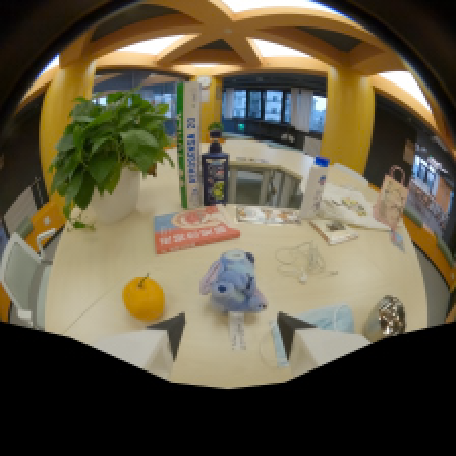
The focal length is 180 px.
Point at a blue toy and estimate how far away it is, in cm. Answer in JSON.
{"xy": [231, 281], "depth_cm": 26.1}
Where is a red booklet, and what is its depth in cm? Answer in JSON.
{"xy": [174, 231], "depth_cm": 44.0}
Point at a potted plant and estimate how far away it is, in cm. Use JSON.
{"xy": [104, 149], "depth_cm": 28.7}
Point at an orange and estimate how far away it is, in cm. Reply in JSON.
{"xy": [143, 296], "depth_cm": 23.9}
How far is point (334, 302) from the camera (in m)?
0.297
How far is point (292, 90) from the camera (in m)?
3.475
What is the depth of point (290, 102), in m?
3.939
